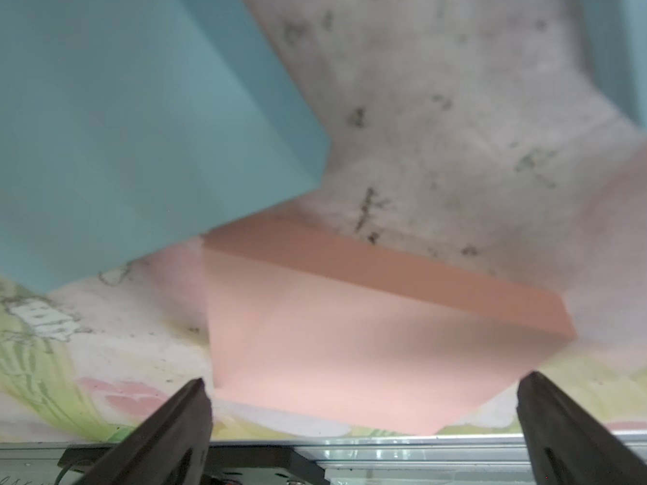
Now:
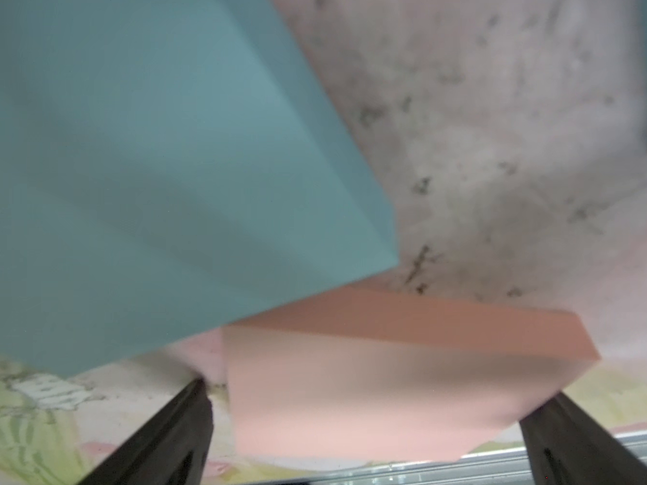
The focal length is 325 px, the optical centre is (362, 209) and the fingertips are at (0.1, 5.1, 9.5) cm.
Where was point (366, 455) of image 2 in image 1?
[346, 420]
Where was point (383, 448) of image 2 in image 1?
[364, 412]
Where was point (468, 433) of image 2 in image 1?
[445, 405]
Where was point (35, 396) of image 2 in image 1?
[31, 323]
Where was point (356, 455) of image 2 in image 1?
[337, 419]
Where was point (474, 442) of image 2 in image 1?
[450, 416]
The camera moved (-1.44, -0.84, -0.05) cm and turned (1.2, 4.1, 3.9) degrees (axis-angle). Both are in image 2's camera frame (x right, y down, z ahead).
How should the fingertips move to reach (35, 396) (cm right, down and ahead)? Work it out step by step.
Match in image 1: (31, 323)
Lens distortion: small
Corrected for the turn = (31, 323) rotated by (-1.2, -4.1, -3.9) degrees = (-14, 365)
Parallax in x = -14 - 35 = -49 px
Pixels from centre = -14 - 362 = -376 px
Depth = (focal length × move right - pixels from centre × move ahead) / parallax = (325 × (-1.44) - (-376) × (-0.05)) / (-49) = (-468 - 18.8) / (-49) = -486.8 / (-49) = 9.9 cm
Right of the camera ≈ -10.0 cm
Down from the camera ≈ 5.4 cm
Offset = (right, down, depth) - fingertips = (-10.0, 5.4, 9.9) - (0.1, 5.1, 9.5) = (-10.1, 0.3, 0.4) cm
Would closing now pinch that exact spot? no
